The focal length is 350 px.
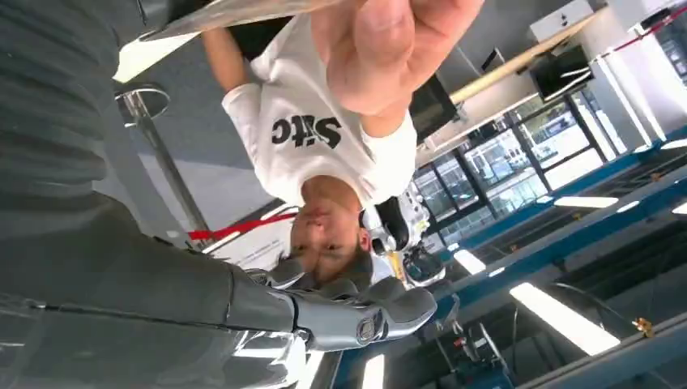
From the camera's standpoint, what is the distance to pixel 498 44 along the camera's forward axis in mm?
2566

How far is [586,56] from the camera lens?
257.3cm

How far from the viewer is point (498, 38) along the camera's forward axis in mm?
2561

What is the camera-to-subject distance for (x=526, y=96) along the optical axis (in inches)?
108.42

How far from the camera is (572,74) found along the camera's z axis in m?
2.615

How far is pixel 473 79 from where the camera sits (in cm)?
260.0

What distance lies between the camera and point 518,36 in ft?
8.303

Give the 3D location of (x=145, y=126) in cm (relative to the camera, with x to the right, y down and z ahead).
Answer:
(-114.3, -40.9, 200.5)

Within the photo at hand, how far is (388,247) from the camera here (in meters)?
1.927

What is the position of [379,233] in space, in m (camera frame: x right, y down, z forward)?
(0.196, 0.203, 1.936)

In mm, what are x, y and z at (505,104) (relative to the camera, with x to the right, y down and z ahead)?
(1289, -743, 2790)

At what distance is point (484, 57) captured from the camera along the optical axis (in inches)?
102.13
